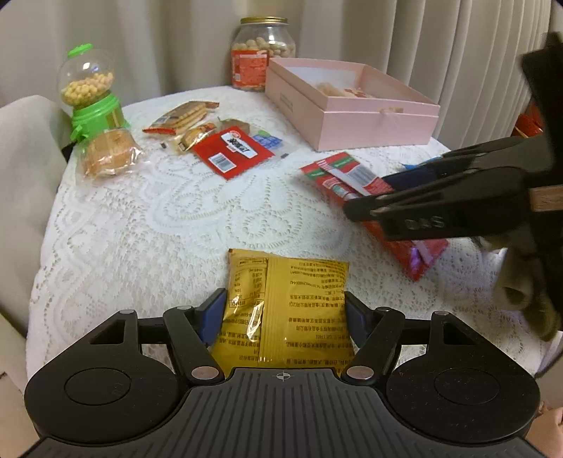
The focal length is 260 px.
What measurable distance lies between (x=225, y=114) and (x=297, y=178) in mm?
167

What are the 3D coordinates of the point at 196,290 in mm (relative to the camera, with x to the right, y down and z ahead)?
(-63, 42, 176)

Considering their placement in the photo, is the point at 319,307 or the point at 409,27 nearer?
the point at 319,307

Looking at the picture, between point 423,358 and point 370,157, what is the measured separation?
0.930ft

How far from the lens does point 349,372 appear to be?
6.1 centimetres

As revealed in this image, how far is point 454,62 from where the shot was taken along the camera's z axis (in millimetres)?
465

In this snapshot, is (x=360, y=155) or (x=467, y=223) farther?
(x=360, y=155)

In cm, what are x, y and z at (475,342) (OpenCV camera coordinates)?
(6.0, 3.5, 6.3)

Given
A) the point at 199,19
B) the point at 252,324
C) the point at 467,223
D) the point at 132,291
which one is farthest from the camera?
the point at 199,19

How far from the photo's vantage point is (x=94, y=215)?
0.205 m

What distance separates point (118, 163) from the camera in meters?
0.226

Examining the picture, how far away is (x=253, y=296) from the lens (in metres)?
0.144

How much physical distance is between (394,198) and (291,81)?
0.238 m

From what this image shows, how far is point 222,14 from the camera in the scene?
1.118ft

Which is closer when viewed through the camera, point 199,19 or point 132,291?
point 132,291

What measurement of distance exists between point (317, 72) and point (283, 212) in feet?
1.017

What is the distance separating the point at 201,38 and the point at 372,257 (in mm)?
446

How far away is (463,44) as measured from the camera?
0.425 m

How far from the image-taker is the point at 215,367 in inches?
2.47

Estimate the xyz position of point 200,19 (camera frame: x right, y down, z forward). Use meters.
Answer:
(-0.148, -0.363, 0.327)

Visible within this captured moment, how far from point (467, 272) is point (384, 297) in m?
0.100

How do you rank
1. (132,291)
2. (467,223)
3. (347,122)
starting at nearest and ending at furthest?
1. (467,223)
2. (132,291)
3. (347,122)

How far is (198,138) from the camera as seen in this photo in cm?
27.6
